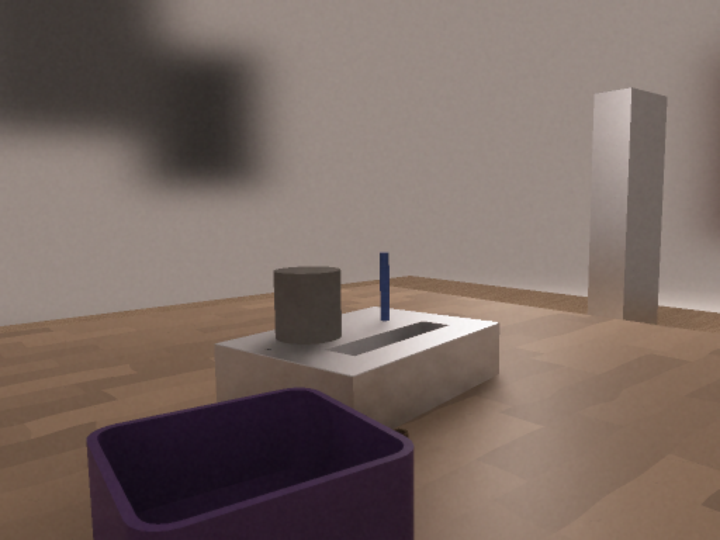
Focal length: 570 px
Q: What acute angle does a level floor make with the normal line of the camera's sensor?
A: 6°
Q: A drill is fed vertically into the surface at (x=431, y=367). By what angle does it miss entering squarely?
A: 90°
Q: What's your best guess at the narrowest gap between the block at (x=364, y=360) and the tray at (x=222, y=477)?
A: 3.1 centimeters
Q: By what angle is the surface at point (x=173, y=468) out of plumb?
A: 0°
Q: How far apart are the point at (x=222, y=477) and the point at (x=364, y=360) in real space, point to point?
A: 10.5 centimeters
